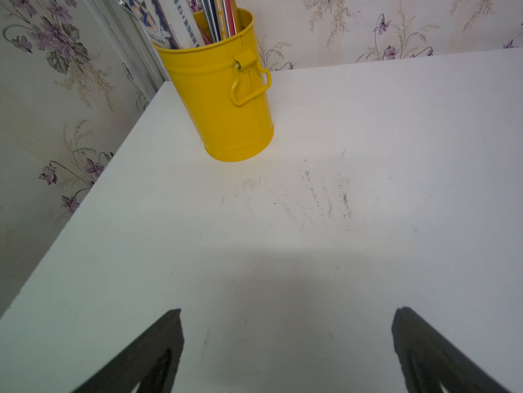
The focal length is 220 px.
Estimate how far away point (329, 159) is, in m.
0.245
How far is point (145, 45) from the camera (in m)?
0.357
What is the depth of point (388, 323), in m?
0.146
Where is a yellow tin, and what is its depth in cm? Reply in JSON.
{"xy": [224, 102], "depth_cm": 21.0}
